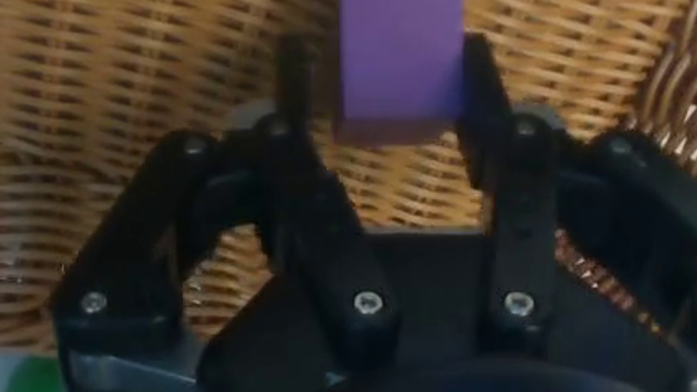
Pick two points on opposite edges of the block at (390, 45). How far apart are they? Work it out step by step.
Real size ~ 2.7 cm
Edges: (338, 45), (462, 47)
Size in pixels = sqrt((462 - 338)**2 + (47 - 45)**2) = 124 px
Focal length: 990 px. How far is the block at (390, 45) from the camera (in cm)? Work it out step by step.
Distance from the camera = focal length * real size / size in pixels = 990 * 2.7 / 124 = 21.6 cm
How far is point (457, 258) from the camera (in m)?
0.152
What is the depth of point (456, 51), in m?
0.221
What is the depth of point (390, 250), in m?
0.155
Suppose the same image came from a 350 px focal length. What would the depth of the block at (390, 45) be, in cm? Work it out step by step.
Distance from the camera = focal length * real size / size in pixels = 350 * 2.7 / 124 = 7.6 cm
